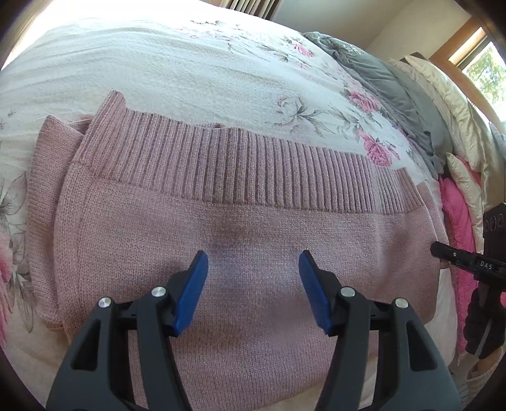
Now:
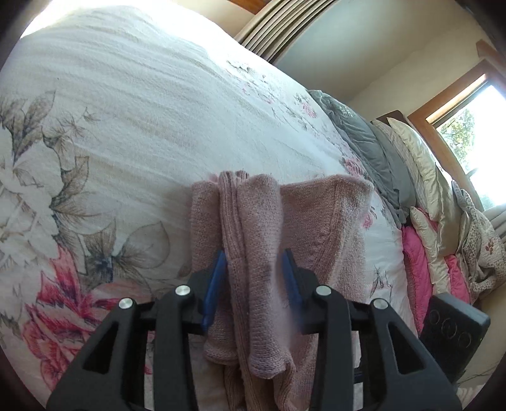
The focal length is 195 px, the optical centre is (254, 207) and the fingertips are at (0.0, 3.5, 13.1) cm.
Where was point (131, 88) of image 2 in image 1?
[45, 76]
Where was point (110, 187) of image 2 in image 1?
[6, 156]
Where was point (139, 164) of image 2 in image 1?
[25, 131]
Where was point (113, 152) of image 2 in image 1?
[14, 130]
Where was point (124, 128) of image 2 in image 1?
[26, 110]
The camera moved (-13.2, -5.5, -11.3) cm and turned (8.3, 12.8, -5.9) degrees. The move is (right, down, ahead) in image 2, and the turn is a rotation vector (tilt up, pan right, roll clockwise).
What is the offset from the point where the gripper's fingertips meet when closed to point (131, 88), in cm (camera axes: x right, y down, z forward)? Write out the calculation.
Same point in image 1: (45, 76)
Lens distortion: too large to triangulate
Depth by eye ≈ 16.1 cm
Right of the camera ≈ -14.4 cm
Down from the camera ≈ -14.0 cm
From the fingertips = (right, down, depth) - fingertips = (-14.4, -14.0, 16.1) - (0.0, 3.5, 13.1) = (-14.4, -17.5, 3.0) cm
If I closed now, would that point be between the fingertips? no
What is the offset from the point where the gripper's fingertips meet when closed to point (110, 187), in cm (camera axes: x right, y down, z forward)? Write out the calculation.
Same point in image 1: (6, 156)
Lens distortion: too large to triangulate
Depth by eye ≈ 11.9 cm
Right of the camera ≈ -11.1 cm
Down from the camera ≈ -1.5 cm
From the fingertips = (right, down, depth) - fingertips = (-11.1, -1.5, 11.9) - (0.0, 3.5, 13.1) = (-11.1, -5.0, -1.2) cm
If I closed now, would that point be between the fingertips? no
